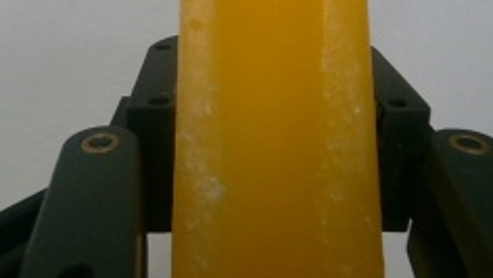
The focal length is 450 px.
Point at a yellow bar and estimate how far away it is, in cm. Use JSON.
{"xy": [276, 260], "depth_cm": 6.8}
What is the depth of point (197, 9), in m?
0.080
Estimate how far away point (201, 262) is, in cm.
6.9
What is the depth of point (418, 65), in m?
0.199
